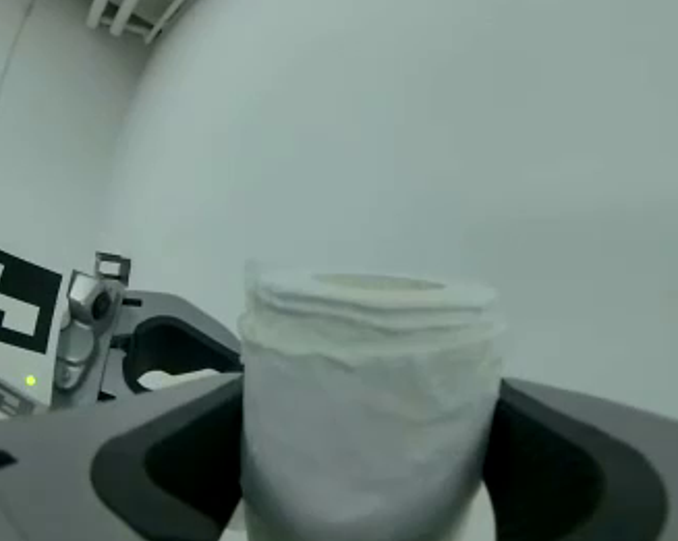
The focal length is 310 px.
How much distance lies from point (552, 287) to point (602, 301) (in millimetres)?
46

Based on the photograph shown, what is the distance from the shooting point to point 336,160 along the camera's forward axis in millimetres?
443

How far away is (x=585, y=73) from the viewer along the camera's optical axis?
0.749 feet

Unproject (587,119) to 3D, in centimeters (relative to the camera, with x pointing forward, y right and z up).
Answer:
(23.1, 24.6, 14.3)

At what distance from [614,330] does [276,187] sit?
0.508m

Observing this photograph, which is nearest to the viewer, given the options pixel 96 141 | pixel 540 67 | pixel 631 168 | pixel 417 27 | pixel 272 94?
pixel 631 168

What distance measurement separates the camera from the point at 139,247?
100.6 centimetres

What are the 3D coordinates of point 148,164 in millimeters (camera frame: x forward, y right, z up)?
(1104, -767, 397)

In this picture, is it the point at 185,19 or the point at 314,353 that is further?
the point at 185,19

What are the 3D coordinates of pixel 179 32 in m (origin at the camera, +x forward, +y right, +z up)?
(1.361, -0.936, 1.298)

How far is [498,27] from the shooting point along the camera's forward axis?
291mm

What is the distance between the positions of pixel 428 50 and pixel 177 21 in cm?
208.2

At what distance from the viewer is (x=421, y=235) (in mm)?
343

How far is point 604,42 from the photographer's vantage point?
21.1cm

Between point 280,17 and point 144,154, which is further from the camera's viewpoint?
point 144,154

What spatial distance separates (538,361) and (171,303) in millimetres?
315

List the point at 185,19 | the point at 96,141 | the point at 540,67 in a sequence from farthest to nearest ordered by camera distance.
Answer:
1. the point at 96,141
2. the point at 185,19
3. the point at 540,67

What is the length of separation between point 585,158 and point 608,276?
0.376ft

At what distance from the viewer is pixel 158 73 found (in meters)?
1.385

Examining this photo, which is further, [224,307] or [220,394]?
[224,307]

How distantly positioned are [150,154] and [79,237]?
955 mm

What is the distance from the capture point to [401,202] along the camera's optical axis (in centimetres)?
36.5

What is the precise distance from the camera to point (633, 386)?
0.644 feet
